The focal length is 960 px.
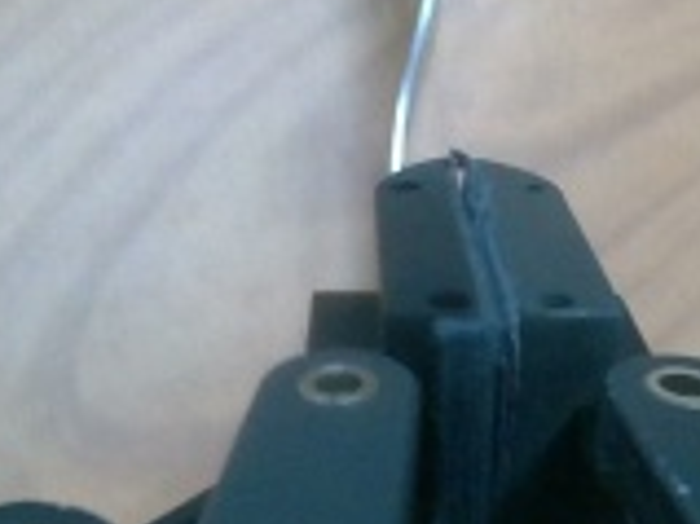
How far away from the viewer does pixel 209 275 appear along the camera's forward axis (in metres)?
0.14

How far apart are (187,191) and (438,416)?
70mm

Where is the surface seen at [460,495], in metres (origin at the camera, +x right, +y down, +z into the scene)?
(0.010, 0.021, 0.085)

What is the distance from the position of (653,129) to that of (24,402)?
10.8cm

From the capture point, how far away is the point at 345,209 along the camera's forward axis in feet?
0.48

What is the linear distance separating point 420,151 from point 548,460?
0.245ft

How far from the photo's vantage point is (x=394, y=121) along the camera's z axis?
151 mm

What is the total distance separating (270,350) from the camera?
140 mm

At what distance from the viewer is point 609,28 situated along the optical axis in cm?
16.3

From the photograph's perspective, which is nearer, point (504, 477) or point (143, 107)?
point (504, 477)

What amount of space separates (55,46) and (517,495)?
0.10 metres

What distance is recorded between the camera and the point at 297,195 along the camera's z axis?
0.15 metres

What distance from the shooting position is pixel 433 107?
0.503 ft

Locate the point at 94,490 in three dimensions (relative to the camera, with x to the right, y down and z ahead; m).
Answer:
(-0.035, 0.031, 0.131)

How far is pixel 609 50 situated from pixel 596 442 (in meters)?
0.10

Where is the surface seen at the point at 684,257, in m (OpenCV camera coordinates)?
(0.056, -0.001, 0.157)

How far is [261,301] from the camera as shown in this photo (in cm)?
14.1

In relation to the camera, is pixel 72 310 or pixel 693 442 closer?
pixel 693 442

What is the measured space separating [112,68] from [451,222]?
68 millimetres

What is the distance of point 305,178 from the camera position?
0.15 meters
